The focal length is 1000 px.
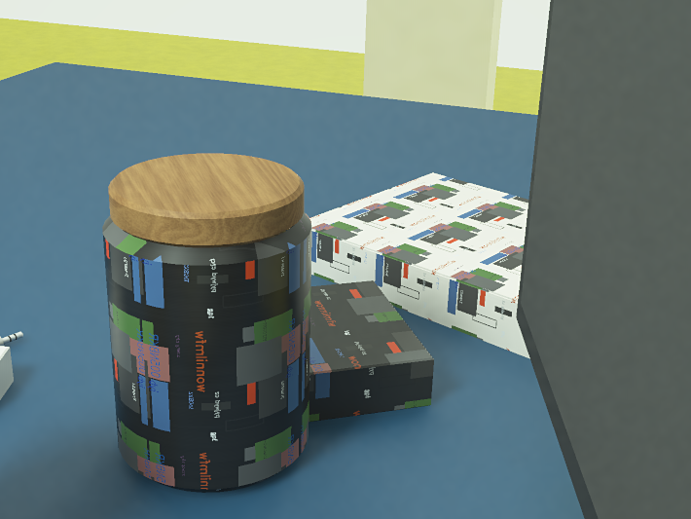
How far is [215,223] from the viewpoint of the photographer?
0.390m

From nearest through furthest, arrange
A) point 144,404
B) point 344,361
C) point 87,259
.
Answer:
point 144,404, point 344,361, point 87,259

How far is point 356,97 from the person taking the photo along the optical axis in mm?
1113

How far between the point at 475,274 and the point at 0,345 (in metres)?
0.273

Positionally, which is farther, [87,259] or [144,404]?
[87,259]

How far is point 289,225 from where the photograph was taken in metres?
0.412

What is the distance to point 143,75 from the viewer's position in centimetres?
118.3

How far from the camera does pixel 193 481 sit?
43.2cm

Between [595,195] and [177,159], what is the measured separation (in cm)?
21.7

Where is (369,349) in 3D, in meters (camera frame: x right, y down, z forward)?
(0.012, 0.046, 0.510)

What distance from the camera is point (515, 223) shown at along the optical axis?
672mm

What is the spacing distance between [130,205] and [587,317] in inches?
7.45

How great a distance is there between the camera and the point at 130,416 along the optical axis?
434mm

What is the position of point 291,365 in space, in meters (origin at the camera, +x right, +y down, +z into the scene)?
(-0.023, 0.046, 0.433)

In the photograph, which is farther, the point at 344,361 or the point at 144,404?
the point at 344,361

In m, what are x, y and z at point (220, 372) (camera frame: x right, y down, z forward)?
(-0.052, 0.047, 0.412)

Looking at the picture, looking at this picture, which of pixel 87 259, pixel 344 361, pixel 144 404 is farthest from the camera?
pixel 87 259

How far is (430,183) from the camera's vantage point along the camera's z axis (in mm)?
744

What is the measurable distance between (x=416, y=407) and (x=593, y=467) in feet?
0.741

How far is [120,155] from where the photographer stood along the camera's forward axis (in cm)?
89.2

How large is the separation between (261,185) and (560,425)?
163mm

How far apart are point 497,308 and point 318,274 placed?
13.9 centimetres
